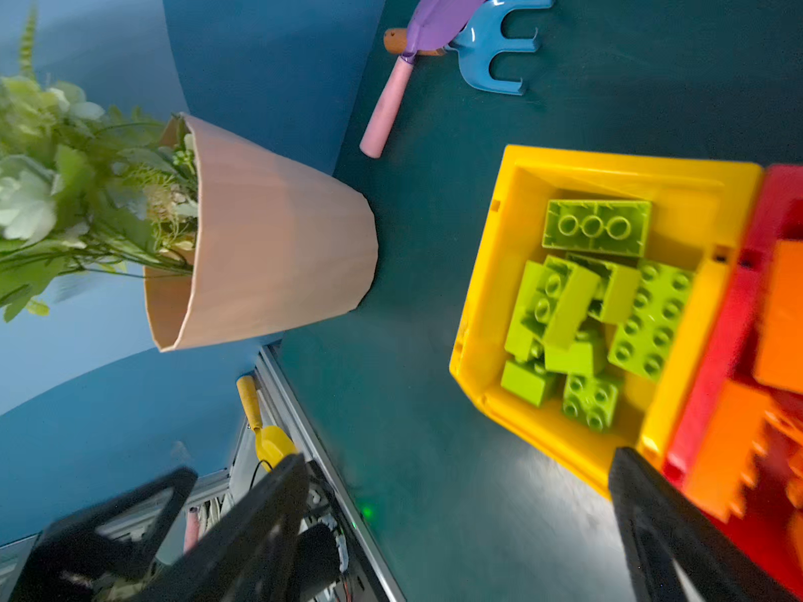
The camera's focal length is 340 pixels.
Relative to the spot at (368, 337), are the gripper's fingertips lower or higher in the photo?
lower
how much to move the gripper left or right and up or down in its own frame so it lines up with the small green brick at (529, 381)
right: 6.0cm / down: 7.7cm
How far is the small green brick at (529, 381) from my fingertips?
15.3cm
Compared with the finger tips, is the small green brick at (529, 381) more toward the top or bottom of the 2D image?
top
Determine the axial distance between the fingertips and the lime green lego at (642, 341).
9.8cm
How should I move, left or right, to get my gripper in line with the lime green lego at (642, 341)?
right
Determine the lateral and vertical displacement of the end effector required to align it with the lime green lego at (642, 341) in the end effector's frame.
right: 11.7cm / down: 3.2cm
